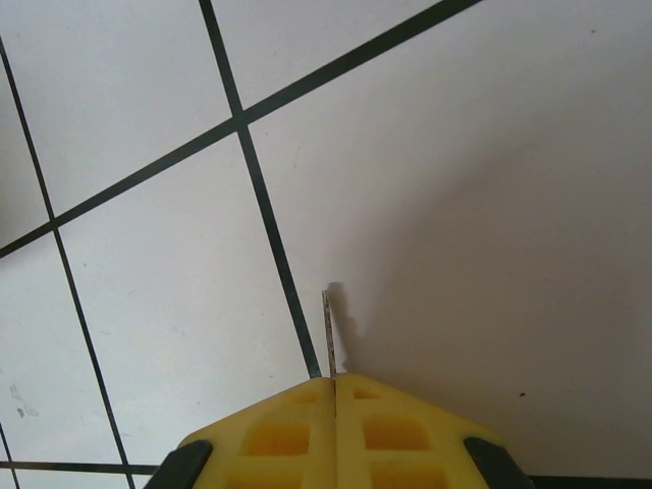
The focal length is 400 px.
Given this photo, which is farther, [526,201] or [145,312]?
[145,312]

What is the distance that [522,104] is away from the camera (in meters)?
0.08

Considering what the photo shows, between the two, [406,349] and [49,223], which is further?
[49,223]

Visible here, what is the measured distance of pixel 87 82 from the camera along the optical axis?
0.14m

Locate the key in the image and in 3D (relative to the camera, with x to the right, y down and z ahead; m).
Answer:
(328, 331), at (0.001, 0.021, 0.102)

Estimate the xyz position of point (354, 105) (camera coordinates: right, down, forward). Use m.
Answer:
(0.006, -0.033, 0.092)

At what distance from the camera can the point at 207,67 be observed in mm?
110

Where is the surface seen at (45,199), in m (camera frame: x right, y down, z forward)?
(-0.110, -0.020, 0.157)

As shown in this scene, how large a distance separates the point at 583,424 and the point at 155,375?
0.13m

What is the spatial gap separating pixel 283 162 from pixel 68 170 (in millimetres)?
95

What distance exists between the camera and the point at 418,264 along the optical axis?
0.295ft

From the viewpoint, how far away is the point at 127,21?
0.399ft

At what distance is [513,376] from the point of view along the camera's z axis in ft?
0.27

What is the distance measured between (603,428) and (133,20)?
0.16m

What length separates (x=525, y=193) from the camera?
78 mm

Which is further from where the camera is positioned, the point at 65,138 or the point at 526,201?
the point at 65,138

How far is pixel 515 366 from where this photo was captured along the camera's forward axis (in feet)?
0.27

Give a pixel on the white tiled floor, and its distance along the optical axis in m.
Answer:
[153, 255], 0.131 m

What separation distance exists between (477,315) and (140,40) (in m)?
0.12
